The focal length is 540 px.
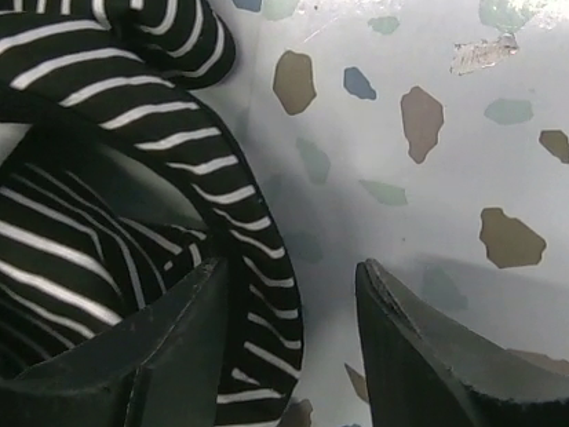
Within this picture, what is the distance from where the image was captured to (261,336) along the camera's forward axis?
0.15 m

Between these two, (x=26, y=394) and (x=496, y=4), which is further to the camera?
(x=496, y=4)

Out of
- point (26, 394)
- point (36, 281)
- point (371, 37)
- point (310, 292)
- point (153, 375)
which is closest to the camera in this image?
point (26, 394)

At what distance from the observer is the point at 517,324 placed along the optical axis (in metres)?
0.15

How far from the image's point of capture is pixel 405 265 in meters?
0.16

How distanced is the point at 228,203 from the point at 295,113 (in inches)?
1.78

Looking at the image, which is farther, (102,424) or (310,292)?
(310,292)

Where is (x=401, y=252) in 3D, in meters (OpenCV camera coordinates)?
(0.035, 0.012, 0.164)

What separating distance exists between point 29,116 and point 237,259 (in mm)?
61

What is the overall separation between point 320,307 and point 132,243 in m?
0.07

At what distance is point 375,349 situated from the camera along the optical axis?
10.4 centimetres

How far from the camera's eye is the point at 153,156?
0.13 m

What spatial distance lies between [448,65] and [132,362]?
11.2 centimetres

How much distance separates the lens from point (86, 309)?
128 mm

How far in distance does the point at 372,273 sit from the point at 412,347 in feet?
0.14

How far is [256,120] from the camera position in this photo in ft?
0.57

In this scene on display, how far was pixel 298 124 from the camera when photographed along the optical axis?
0.17 meters

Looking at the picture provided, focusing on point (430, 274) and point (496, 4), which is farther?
point (430, 274)

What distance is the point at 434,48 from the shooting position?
0.478 feet

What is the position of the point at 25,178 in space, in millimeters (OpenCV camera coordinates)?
(-67, -9, 141)

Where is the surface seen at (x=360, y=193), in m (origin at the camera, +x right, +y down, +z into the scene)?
(0.023, -0.006, 0.165)

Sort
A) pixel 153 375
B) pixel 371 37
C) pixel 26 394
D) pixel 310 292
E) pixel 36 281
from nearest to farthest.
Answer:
pixel 26 394 → pixel 153 375 → pixel 36 281 → pixel 371 37 → pixel 310 292

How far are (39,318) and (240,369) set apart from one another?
51 mm
